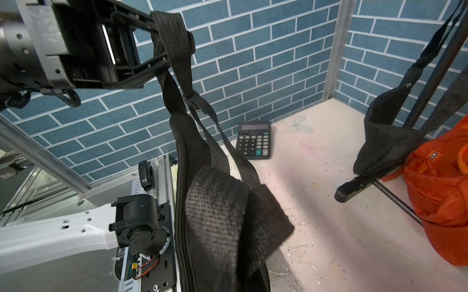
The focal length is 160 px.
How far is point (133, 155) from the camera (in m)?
0.569
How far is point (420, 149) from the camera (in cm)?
36.8
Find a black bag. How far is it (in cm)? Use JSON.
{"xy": [390, 143], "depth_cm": 28.0}
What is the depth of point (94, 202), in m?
0.528
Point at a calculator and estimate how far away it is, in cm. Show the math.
Position in the image: (254, 136)
Edges: (237, 139), (271, 140)
Size in the image = √((271 − 237)² + (140 − 139)²) = 34 px
Actual size ≈ 11.7 cm
Distance = focal length × actual size ÷ size in the image = 160 × 11.7 ÷ 34 = 55.1 cm
